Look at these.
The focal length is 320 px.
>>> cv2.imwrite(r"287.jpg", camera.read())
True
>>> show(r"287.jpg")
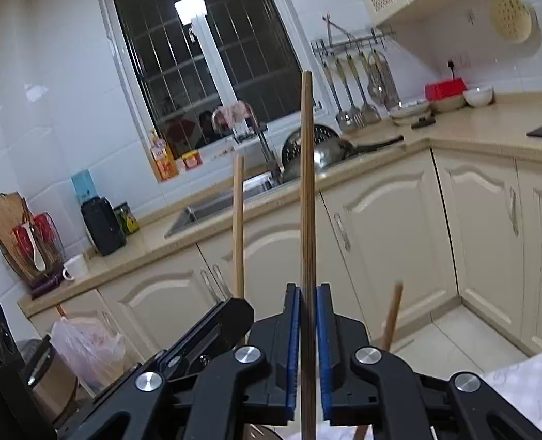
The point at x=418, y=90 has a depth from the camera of 1.483 m.
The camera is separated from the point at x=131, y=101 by 1.395 m.
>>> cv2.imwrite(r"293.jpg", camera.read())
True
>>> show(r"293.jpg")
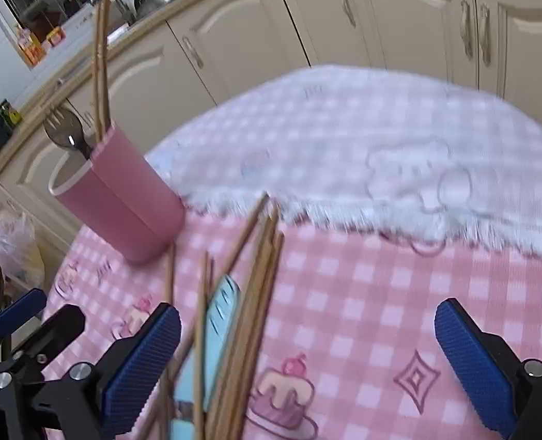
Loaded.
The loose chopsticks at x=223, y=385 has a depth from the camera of 0.180 m.
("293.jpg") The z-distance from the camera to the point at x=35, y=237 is 1.047 m.
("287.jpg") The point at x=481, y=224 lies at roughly 0.856 m from the camera.
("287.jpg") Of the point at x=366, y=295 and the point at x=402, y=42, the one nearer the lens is the point at x=366, y=295.
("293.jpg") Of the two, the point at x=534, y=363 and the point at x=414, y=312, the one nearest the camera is the point at x=534, y=363.
